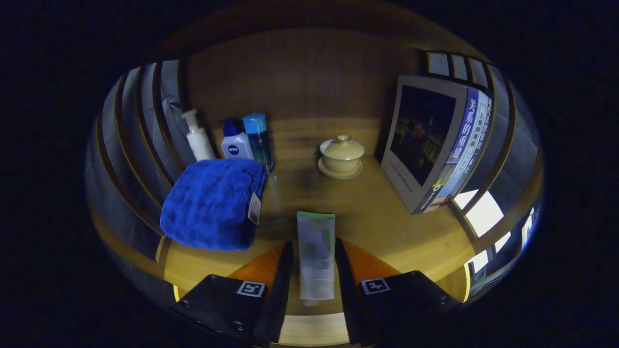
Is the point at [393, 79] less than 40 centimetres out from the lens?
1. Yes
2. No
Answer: 1
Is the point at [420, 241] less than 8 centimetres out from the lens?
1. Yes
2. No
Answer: 2
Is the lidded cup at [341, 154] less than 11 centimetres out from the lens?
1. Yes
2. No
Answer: 2
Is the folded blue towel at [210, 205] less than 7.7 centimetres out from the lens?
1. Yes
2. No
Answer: 2
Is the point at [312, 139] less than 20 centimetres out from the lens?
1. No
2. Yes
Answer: 1
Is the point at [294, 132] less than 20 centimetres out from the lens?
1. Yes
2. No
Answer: 2
